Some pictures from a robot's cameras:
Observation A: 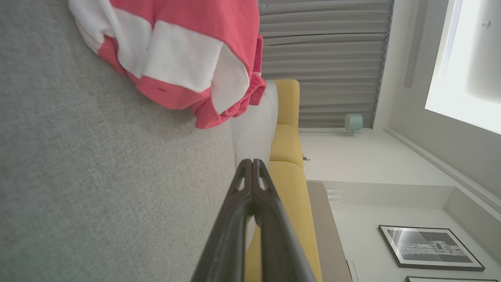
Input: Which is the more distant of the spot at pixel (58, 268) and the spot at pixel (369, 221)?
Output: spot at pixel (369, 221)
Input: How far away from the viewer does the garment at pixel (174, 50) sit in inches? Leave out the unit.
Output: 5.0
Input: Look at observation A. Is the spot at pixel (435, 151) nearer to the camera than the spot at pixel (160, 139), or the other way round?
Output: spot at pixel (160, 139)
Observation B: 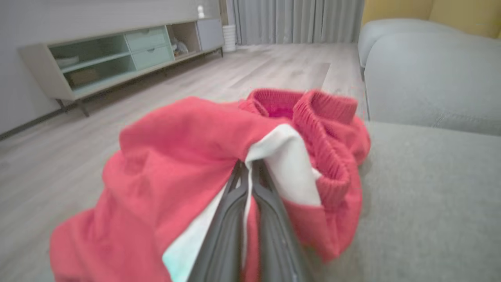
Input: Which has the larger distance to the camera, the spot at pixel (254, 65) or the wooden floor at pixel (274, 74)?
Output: spot at pixel (254, 65)
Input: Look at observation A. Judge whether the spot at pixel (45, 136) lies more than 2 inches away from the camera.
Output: yes
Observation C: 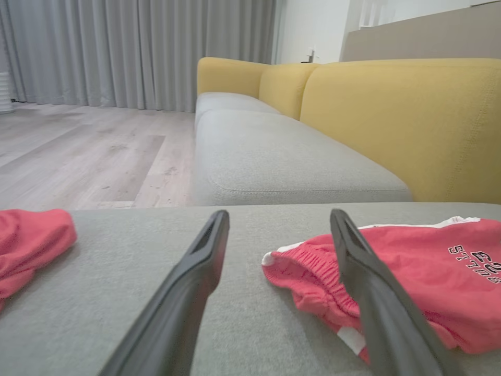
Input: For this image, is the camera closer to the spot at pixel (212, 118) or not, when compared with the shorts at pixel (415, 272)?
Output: no
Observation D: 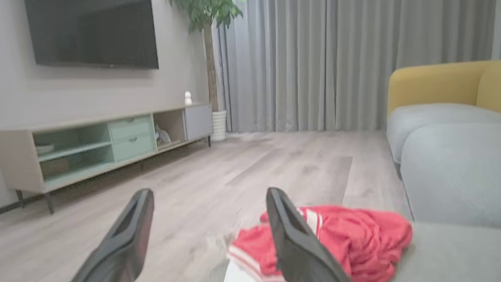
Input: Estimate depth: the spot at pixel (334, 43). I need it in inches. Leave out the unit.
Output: 145.7
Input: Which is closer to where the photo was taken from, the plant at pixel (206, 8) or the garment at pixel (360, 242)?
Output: garment
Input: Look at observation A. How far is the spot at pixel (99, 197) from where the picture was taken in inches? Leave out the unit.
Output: 5.3
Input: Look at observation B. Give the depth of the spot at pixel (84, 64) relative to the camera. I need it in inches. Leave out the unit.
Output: 52.3
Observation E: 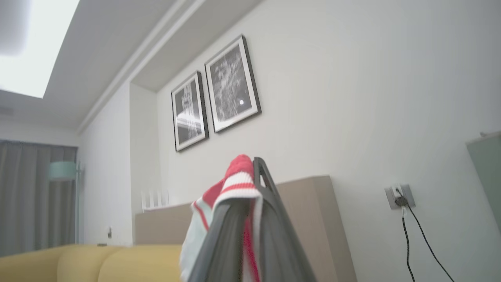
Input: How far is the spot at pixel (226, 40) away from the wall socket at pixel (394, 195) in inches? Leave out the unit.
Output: 61.3
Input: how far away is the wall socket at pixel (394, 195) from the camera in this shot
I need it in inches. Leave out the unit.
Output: 30.8
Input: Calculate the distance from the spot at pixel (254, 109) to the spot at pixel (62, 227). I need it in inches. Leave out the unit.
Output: 128.5
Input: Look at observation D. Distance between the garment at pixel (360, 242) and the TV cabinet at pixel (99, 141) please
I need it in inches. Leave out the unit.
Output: 80.1
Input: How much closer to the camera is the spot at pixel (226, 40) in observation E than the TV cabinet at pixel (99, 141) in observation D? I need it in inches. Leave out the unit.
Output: 15.4
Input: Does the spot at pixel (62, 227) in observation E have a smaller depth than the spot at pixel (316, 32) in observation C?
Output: no
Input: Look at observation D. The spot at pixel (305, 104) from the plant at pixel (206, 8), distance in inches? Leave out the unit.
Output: 66.6
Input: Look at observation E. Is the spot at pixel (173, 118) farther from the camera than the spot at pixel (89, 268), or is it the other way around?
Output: spot at pixel (173, 118)
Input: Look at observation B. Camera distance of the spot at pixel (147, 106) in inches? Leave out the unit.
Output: 57.5
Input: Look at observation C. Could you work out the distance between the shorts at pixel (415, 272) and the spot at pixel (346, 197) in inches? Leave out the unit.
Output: 14.7
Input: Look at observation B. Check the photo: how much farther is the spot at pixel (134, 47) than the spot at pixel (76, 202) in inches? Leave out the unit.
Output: 33.9
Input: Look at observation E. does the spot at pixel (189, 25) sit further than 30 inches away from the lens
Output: yes
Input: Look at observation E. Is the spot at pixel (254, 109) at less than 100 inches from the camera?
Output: yes
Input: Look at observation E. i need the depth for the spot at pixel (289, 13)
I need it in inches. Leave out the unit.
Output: 48.4
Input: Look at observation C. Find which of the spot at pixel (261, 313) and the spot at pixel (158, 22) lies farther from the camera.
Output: spot at pixel (158, 22)
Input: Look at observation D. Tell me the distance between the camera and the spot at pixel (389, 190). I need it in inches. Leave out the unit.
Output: 64.9
